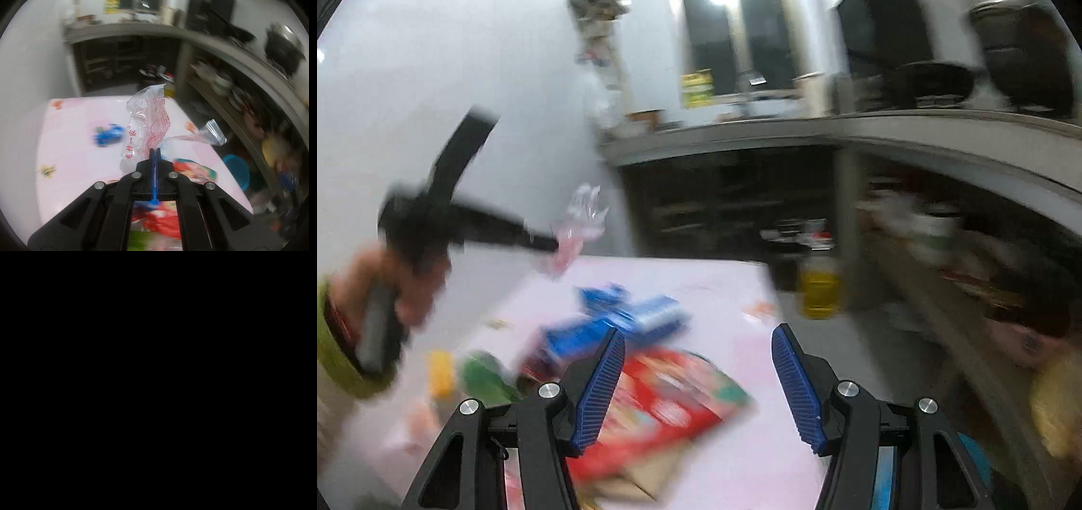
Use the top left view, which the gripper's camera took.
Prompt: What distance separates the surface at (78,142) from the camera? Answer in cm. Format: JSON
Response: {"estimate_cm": 28.2}

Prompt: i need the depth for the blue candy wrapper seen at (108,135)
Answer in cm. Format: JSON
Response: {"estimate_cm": 29.9}

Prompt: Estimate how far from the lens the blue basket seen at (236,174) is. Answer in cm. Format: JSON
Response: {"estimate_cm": 62.4}

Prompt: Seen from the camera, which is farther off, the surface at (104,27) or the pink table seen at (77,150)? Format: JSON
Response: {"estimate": "surface at (104,27)"}

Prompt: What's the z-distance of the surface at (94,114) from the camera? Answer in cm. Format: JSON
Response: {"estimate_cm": 36.2}

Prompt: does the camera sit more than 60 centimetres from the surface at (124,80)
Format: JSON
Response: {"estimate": true}

